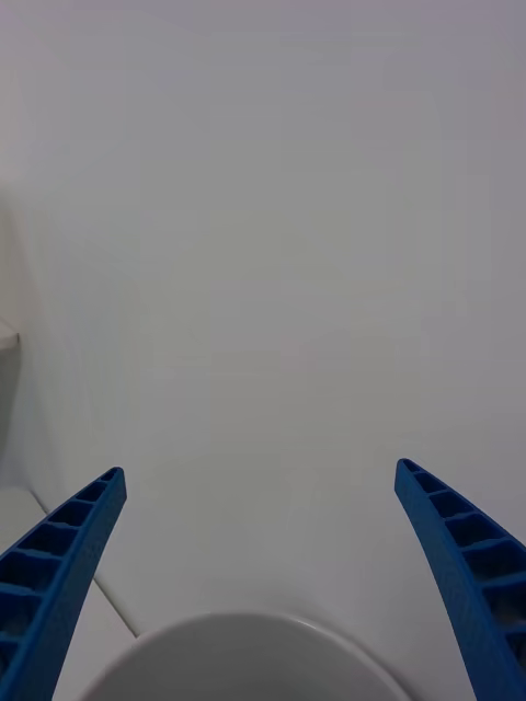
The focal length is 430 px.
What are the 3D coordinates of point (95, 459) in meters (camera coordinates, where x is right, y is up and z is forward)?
(-0.195, -0.127, 0.514)

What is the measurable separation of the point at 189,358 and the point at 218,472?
99 millimetres

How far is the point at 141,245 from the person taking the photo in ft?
1.264

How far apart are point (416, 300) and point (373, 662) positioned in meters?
0.224

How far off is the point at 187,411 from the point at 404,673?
0.791 ft

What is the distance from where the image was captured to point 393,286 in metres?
0.237

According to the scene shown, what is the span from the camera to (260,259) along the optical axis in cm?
29.7

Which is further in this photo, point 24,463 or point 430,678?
point 24,463

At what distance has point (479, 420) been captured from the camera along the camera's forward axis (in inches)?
8.55

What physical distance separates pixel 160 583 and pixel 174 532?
7.2 centimetres

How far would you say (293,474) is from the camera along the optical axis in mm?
305

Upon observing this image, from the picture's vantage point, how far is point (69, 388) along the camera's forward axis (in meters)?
0.531

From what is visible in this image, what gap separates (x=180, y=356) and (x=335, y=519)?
7.22 inches

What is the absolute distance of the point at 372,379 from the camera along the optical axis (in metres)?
0.255

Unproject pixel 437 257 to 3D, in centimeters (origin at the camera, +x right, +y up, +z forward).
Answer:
(9.2, 4.9, 21.9)

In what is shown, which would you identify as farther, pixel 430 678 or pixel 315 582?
pixel 315 582

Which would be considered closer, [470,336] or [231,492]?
[470,336]

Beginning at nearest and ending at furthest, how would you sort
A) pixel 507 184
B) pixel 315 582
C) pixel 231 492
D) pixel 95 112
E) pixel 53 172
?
1. pixel 507 184
2. pixel 315 582
3. pixel 231 492
4. pixel 95 112
5. pixel 53 172

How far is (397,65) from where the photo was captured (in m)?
0.216

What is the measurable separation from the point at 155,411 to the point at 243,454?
0.118 m

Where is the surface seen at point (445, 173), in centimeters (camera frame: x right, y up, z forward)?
(9.2, 8.9, 21.0)

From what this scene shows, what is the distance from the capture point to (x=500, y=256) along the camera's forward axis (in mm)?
201

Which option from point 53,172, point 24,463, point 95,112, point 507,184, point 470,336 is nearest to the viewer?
point 507,184
